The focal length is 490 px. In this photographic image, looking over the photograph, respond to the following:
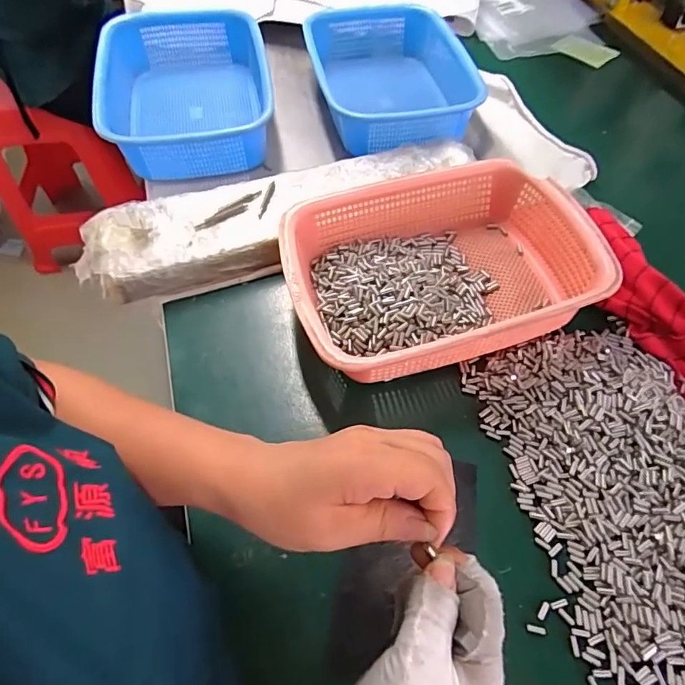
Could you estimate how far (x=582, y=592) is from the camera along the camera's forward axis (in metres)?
0.351

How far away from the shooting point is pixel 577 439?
41.4cm

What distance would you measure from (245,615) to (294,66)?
0.773 m

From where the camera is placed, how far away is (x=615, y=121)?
772 millimetres

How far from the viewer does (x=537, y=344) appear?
1.557ft

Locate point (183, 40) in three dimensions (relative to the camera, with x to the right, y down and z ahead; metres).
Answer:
(-0.224, -0.429, 0.740)

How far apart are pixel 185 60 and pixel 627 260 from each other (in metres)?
0.674

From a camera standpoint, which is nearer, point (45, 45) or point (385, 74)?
point (385, 74)

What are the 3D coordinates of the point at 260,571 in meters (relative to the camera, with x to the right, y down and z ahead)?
(-0.062, 0.177, 0.373)

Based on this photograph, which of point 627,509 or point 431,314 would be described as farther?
point 431,314

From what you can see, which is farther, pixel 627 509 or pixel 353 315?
pixel 353 315

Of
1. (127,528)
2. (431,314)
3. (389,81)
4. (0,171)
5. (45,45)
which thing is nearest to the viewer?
(127,528)

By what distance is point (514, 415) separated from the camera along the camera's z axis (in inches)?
17.17

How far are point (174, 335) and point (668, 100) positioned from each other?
32.95 inches

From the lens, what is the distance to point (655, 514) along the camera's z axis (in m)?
0.373

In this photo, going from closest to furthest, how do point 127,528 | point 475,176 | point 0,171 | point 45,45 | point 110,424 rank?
point 127,528 < point 110,424 < point 475,176 < point 45,45 < point 0,171

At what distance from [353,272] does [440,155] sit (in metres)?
0.206

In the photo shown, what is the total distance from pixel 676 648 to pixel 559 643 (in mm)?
82

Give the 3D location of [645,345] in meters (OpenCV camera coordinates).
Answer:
(0.300, 0.004, 0.466)

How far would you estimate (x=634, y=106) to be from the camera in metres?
0.785

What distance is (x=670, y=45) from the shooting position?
79.8 centimetres

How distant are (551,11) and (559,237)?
64.7 centimetres

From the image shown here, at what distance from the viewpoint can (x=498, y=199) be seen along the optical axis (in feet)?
1.834
